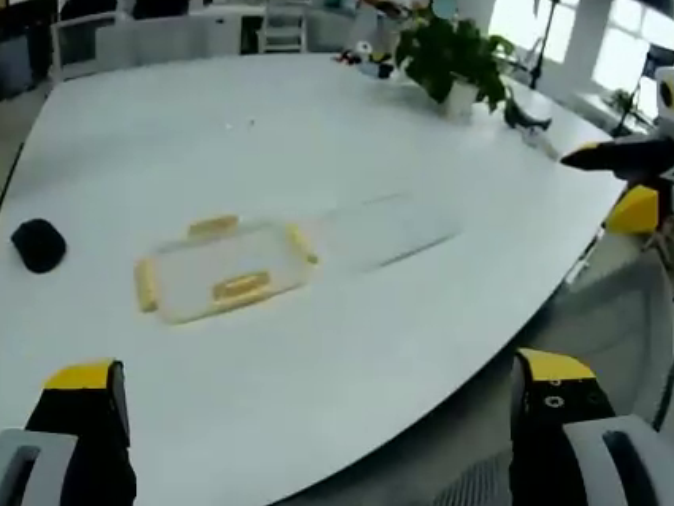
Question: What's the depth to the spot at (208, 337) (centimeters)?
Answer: Roughly 30.6 cm.

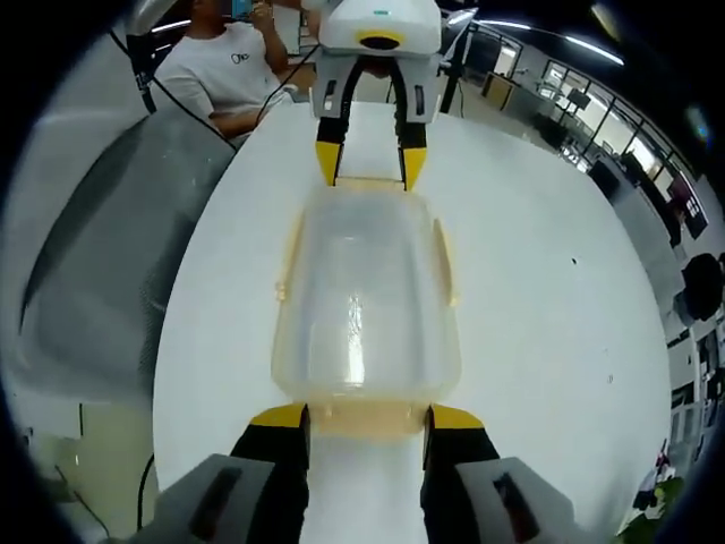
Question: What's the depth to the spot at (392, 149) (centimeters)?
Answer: Roughly 36.2 cm.

